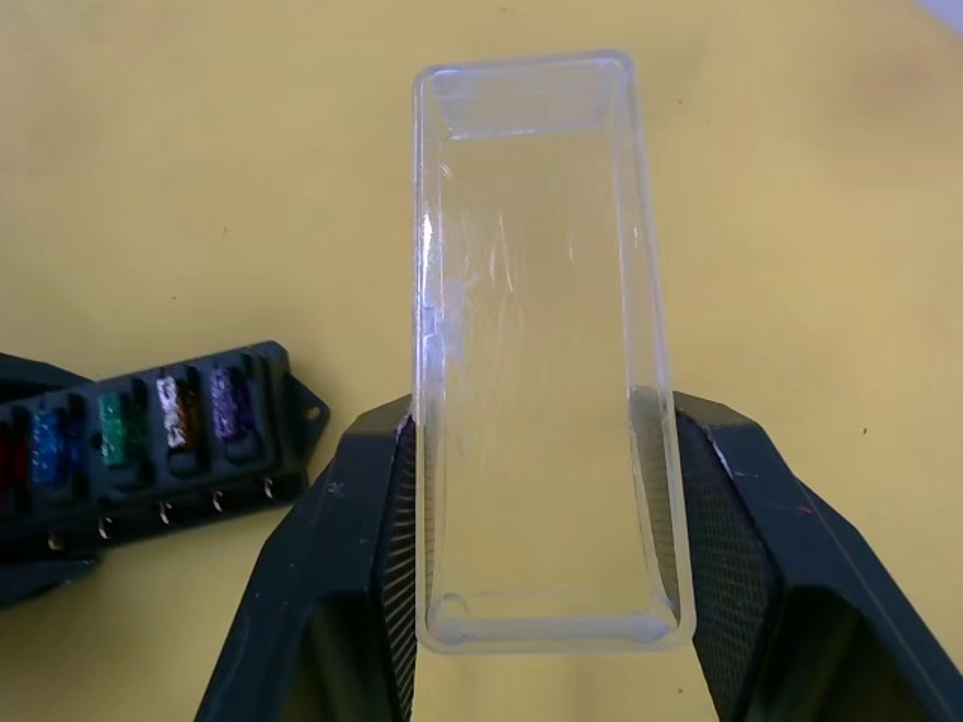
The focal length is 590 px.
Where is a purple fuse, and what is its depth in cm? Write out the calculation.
Location: (229, 394)
Endpoints: (227, 369), (233, 440)
Span in the image = √((233 − 227)² + (440 − 369)²) = 71 px
Actual span ≈ 1.7 cm
Distance = focal length × actual span ÷ span in the image = 590 × 1.7 ÷ 71 = 14.1 cm
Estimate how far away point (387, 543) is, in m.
0.063
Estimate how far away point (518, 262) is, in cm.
11.4
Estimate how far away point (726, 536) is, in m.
0.068
